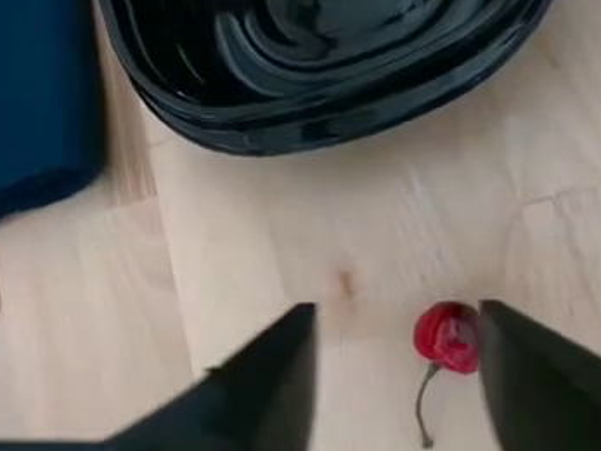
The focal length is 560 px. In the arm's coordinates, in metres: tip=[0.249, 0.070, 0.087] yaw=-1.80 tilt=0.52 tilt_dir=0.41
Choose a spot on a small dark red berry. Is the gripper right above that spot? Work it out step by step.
Small dark red berry: at (445, 339)
Spot straight below the gripper: (460, 292)
Error right in the picture ~ -0.004 m
Error up in the picture ~ -0.015 m
Picture right, in the arm's axes = (cos(yaw), sin(yaw)) = (cos(-1.80), sin(-1.80)) = (-0.227, -0.974)
Picture up, in the arm's axes = (-sin(yaw), cos(yaw)) = (0.974, -0.227)
Move = error right * picture right + error up * picture up = -0.004 * (-0.227, -0.974) + (-0.015) * (0.974, -0.227) = (-0.014, 0.007) m
Goal = tip + move = (0.249, 0.070) + (-0.014, 0.007) = (0.235, 0.077) m
Length of the move = sqrt((-0.014)**2 + 0.007**2) = 0.016 m
Lined up (within 0.02 m)? 0.016 < 0.02, so yes
